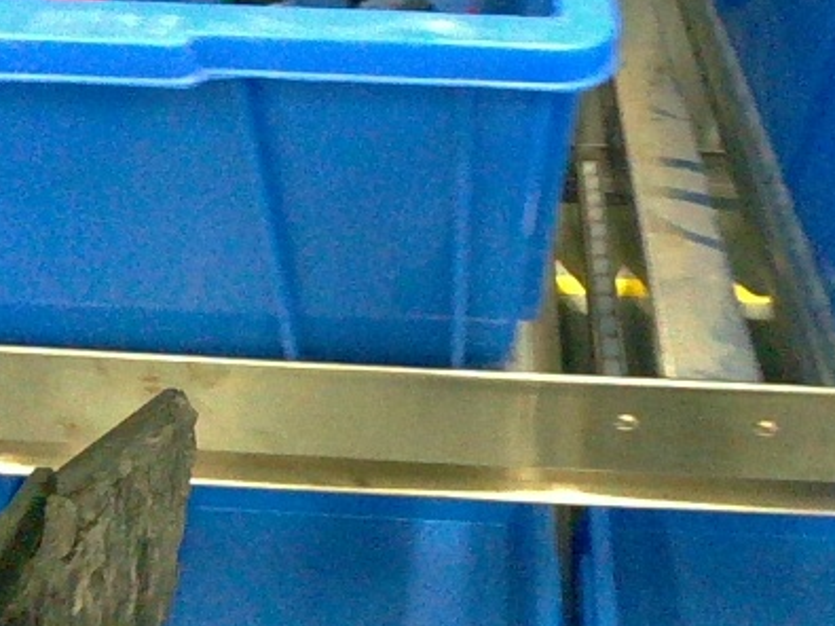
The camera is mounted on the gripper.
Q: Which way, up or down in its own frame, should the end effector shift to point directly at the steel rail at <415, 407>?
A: Down
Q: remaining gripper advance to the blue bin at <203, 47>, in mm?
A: 141 mm
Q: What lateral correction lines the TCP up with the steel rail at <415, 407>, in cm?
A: Left: 2.2 cm
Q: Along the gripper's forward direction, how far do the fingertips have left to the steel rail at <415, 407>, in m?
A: 0.150 m
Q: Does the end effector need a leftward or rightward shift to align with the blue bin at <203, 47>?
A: Left
